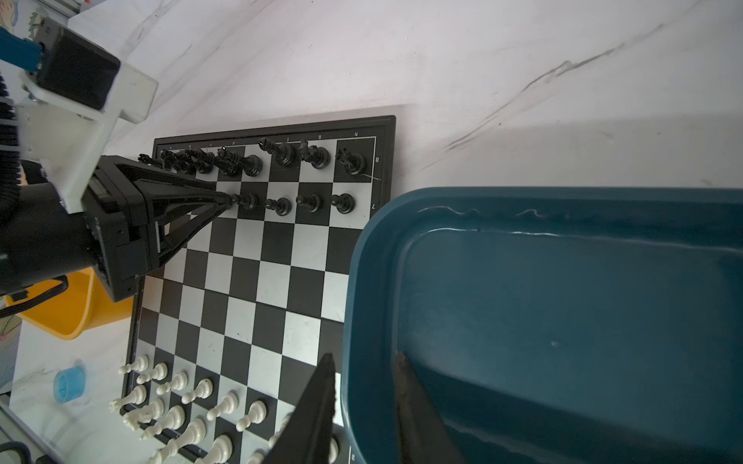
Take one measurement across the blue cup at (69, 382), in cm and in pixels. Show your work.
Physical size ~ 4.4 cm
Edge pixels: (65, 369), (75, 399)
Size in the image = sqrt((75 - 65)**2 + (399 - 369)**2) = 32 px
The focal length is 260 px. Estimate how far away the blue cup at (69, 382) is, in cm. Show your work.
Distance from the camera = focal length * physical size / size in the image = 260 * 4.4 / 32 = 35.8 cm
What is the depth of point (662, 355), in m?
0.148
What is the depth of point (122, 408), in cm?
30.7
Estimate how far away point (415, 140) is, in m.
0.219
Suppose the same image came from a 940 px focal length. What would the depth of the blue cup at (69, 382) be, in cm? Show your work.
Distance from the camera = focal length * physical size / size in the image = 940 * 4.4 / 32 = 129.2 cm
